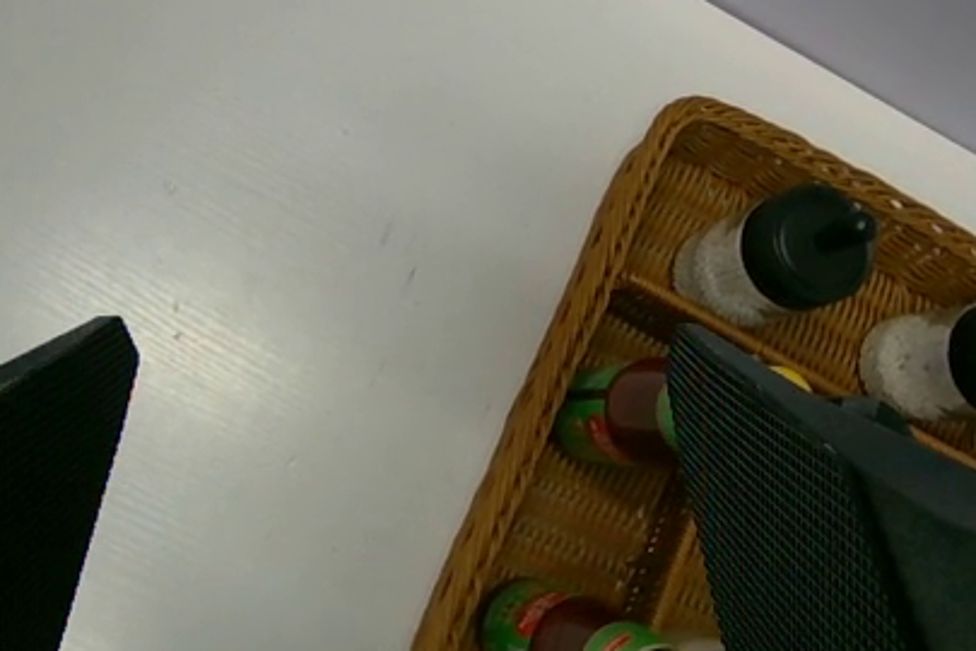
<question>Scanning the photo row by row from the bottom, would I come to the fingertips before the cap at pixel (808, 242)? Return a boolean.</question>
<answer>true</answer>
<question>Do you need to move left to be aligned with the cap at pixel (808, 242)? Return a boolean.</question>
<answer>false</answer>
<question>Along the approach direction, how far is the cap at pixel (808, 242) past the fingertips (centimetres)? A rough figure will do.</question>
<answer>21 centimetres</answer>
